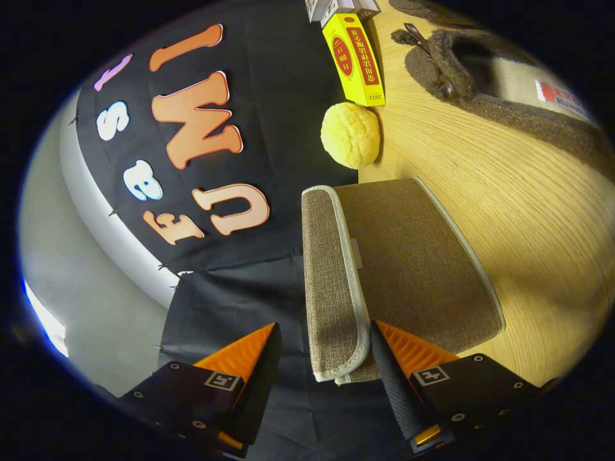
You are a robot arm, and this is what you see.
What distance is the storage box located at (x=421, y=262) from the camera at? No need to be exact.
0.19 metres.
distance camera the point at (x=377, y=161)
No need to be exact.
0.44 metres.
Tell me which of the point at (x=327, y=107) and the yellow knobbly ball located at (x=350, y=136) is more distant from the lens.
The point at (x=327, y=107).
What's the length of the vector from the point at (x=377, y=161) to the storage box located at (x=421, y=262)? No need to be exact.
0.33 metres.
